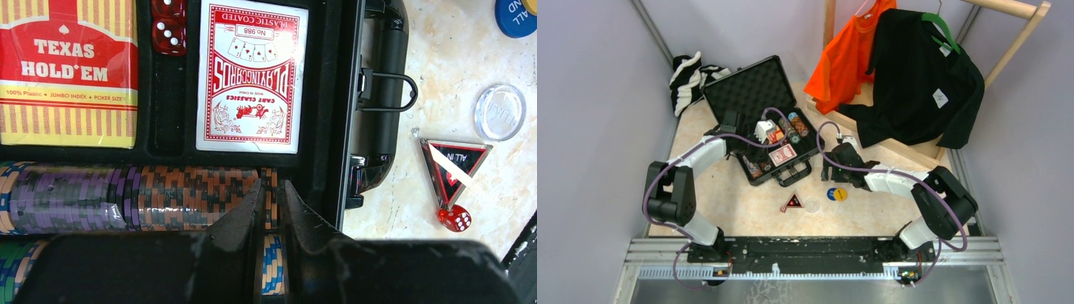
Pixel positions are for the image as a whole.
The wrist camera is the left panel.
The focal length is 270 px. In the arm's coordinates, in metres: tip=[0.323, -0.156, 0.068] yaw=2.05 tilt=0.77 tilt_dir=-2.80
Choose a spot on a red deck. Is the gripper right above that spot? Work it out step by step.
Red deck: pixel (250, 76)
Where the gripper would land: (268, 180)
Gap right in the image: about -0.010 m
Gap up in the image: about 0.064 m
Image right, in the arm's axes = (cos(yaw), sin(yaw)) = (cos(2.05), sin(2.05)) = (-0.461, 0.887)
Image up, in the arm's axes = (-sin(yaw), cos(yaw)) = (-0.887, -0.461)
Move = gap right * image right + gap up * image up = -0.010 * (-0.461, 0.887) + 0.064 * (-0.887, -0.461) = (-0.052, -0.038) m
Goal = tip + move = (0.323, -0.156) + (-0.052, -0.038) = (0.271, -0.194) m
Length of the move = sqrt((-0.052)^2 + (-0.038)^2) = 0.064 m
Lined up (within 0.02 m)? 0.064 >= 0.02, so no
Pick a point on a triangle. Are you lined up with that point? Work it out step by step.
Triangle: pixel (453, 164)
Where the gripper would land: (268, 180)
Gap right in the image: about 0.164 m
Gap up in the image: about 0.001 m
Image right, in the arm's axes = (cos(yaw), sin(yaw)) = (cos(2.05), sin(2.05)) = (-0.461, 0.887)
Image up, in the arm's axes = (-sin(yaw), cos(yaw)) = (-0.887, -0.461)
Move = gap right * image right + gap up * image up = 0.164 * (-0.461, 0.887) + 0.001 * (-0.887, -0.461) = (-0.076, 0.145) m
Goal = tip + move = (0.323, -0.156) + (-0.076, 0.145) = (0.247, -0.011) m
Length of the move = sqrt((-0.076)^2 + 0.145^2) = 0.164 m
Lined up (within 0.02 m)? 0.164 >= 0.02, so no
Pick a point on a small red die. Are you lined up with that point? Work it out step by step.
Small red die: pixel (454, 217)
Where the gripper would land: (268, 180)
Gap right in the image: about 0.163 m
Gap up in the image: about -0.043 m
Image right, in the arm's axes = (cos(yaw), sin(yaw)) = (cos(2.05), sin(2.05)) = (-0.461, 0.887)
Image up, in the arm's axes = (-sin(yaw), cos(yaw)) = (-0.887, -0.461)
Move = gap right * image right + gap up * image up = 0.163 * (-0.461, 0.887) + (-0.043) * (-0.887, -0.461) = (-0.037, 0.164) m
Goal = tip + move = (0.323, -0.156) + (-0.037, 0.164) = (0.286, 0.008) m
Length of the move = sqrt((-0.037)^2 + 0.164^2) = 0.168 m
Lined up (within 0.02 m)? 0.168 >= 0.02, so no
